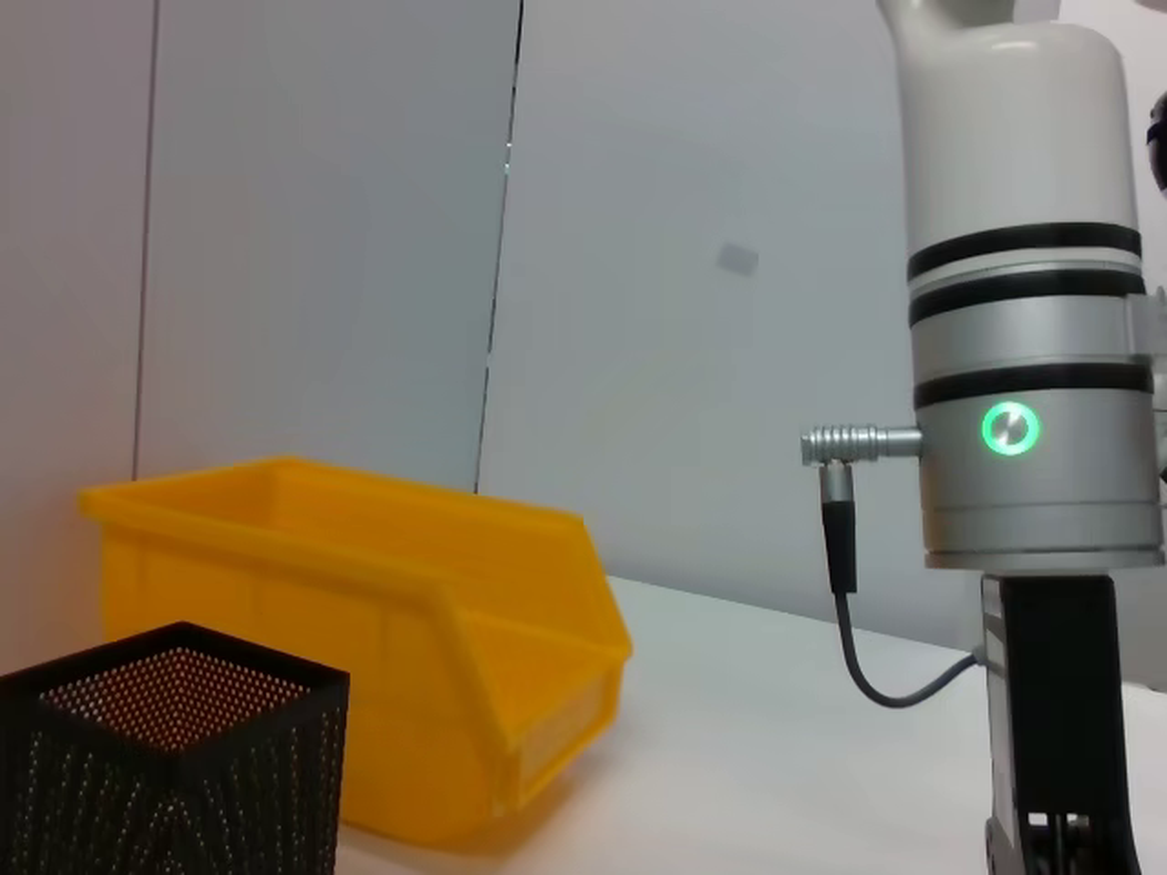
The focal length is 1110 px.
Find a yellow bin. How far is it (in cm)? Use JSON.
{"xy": [402, 620], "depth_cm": 43.6}
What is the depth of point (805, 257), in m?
0.853
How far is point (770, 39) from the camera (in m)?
0.840
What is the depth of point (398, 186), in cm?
76.2
